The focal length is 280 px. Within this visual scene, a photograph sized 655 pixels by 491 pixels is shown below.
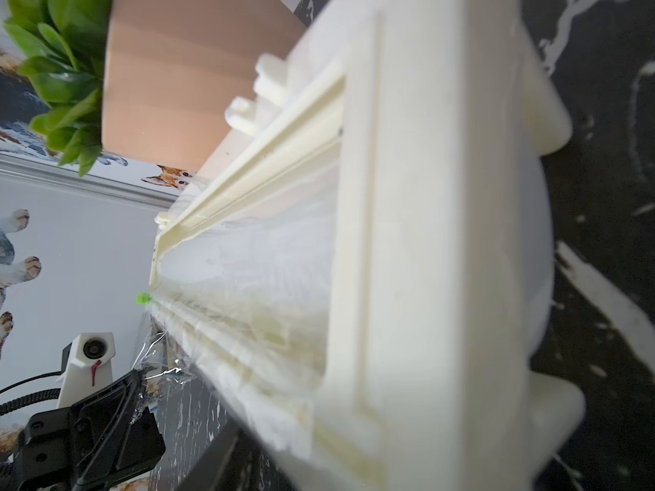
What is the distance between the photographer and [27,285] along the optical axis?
57.2cm

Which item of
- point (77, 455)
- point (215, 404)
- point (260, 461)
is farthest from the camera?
point (215, 404)

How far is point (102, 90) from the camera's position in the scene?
135 millimetres

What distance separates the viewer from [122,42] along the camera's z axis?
12.0 centimetres

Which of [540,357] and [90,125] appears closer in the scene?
[540,357]

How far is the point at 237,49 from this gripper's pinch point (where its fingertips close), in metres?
0.165

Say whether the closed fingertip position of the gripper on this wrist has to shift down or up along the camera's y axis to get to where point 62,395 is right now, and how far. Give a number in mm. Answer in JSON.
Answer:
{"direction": "down", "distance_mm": 78}

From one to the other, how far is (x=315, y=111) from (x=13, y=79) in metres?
0.622

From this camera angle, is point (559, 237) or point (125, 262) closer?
point (559, 237)

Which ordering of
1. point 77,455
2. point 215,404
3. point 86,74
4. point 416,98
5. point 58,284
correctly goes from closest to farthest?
point 416,98 → point 86,74 → point 77,455 → point 215,404 → point 58,284

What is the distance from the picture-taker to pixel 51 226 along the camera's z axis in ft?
2.007

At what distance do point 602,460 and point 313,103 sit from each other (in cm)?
11.1

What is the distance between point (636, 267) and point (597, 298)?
0.036ft

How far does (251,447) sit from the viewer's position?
6.5 centimetres

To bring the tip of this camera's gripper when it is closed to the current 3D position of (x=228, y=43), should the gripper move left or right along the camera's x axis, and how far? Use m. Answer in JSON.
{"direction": "left", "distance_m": 0.052}

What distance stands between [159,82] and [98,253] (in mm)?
697

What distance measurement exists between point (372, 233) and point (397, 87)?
21 mm

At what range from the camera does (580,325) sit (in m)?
0.078

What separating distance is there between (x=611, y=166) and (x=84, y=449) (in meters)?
0.359

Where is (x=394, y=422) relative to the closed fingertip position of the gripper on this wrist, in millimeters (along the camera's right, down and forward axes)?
(10, -27, -53)

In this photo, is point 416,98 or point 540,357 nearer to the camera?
point 416,98

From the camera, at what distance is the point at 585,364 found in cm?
7.6

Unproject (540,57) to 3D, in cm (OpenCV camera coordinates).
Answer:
(7.3, -6.0, 9.5)

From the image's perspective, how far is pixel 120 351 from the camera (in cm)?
64.1

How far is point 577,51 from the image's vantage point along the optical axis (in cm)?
8.7

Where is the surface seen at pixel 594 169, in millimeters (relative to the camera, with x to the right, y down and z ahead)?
(77, -20, 80)

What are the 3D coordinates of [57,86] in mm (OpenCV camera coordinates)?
(-131, -72, 133)
